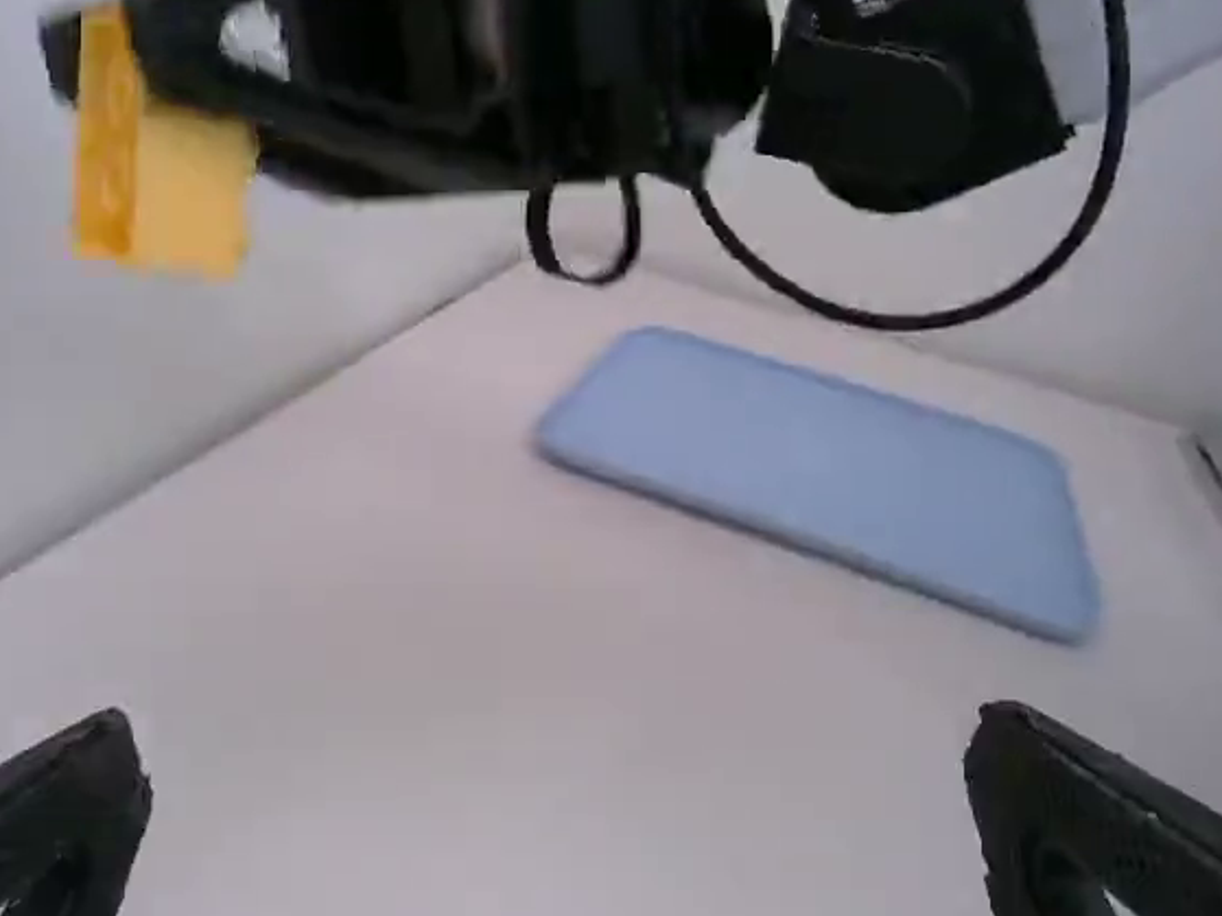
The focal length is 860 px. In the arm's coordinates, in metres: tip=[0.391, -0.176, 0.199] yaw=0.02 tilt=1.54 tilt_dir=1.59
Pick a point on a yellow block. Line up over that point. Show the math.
Yellow block: at (165, 171)
Going straight down, the gripper lands: below the image
Error right in the image ≈ -0.074 m
Error up in the image ≈ 0.088 m
Image right, in the arm's axes = (cos(yaw), sin(yaw)) = (cos(0.02), sin(0.02)) = (1.000, 0.020)
Image up, in the arm's axes = (-sin(yaw), cos(yaw)) = (-0.020, 1.000)
Move = error right · image right + error up · image up = -0.074 · (1.000, 0.020) + 0.088 · (-0.020, 1.000) = (-0.076, 0.087) m
New position = tip + move = (0.391, -0.176) + (-0.076, 0.087) = (0.315, -0.089) m
Length of the move = √((-0.076)² + 0.087²) = 0.116 m
Lined up already (within 0.02 m)? 0.116 ≥ 0.02, so no
